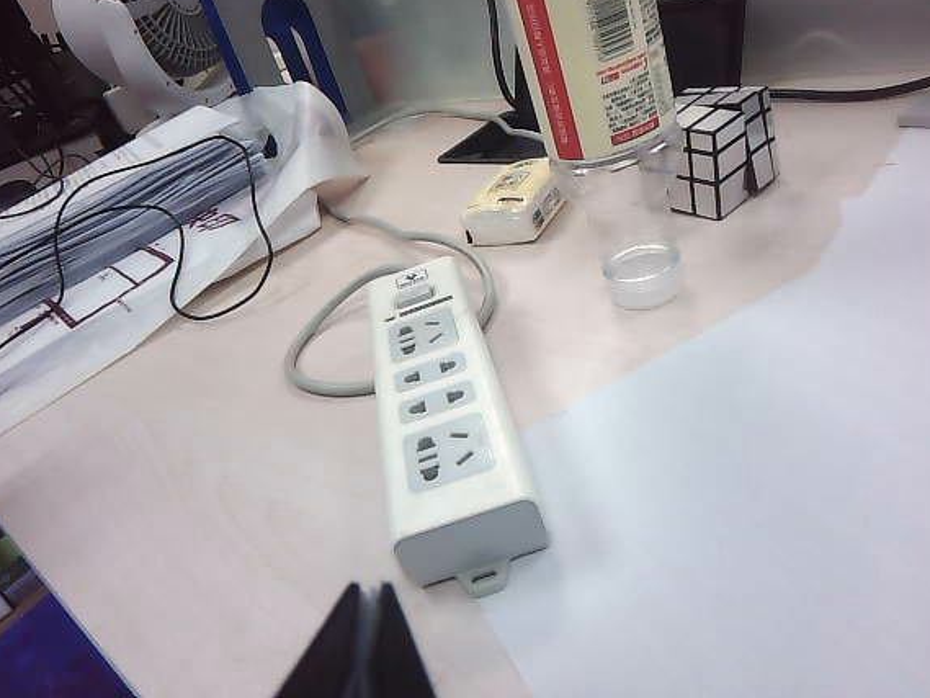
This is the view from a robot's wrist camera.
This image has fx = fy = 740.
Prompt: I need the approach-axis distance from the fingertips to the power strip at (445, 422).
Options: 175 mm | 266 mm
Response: 175 mm

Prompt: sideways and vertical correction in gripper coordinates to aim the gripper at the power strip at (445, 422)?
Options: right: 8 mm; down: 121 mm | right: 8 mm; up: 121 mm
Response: right: 8 mm; down: 121 mm

